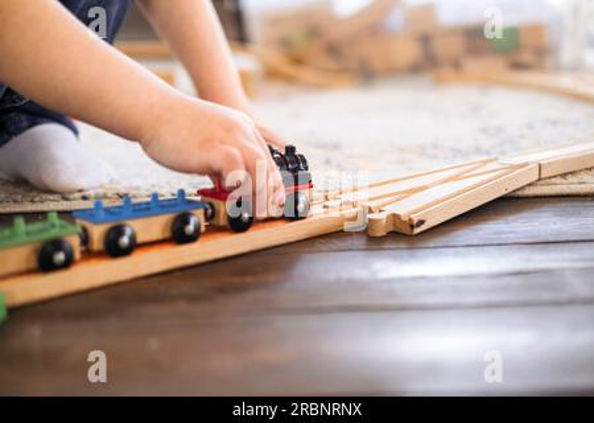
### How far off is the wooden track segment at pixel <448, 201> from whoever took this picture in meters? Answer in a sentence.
That's 0.672 m.

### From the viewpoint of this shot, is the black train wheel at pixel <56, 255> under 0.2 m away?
No

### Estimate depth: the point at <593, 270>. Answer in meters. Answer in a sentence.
It's 0.578 m away.

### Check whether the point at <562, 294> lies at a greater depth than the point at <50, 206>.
No

